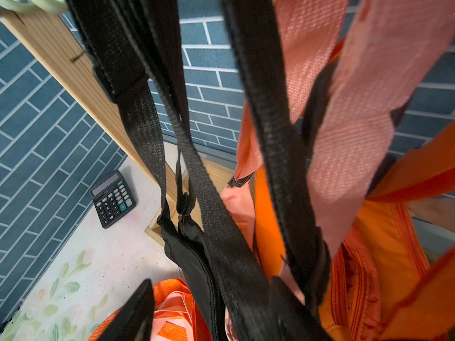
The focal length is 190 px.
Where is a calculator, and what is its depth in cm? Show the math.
Pixel: (110, 193)
Endpoints: (96, 208), (128, 187)
Apparent size = √((128 - 96)² + (208 - 187)²) = 38 px
Physical size ≈ 11.7 cm
Distance = focal length × physical size / apparent size = 190 × 11.7 / 38 = 58.5 cm
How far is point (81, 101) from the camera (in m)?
0.254
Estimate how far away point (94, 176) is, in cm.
68.5
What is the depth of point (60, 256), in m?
0.588
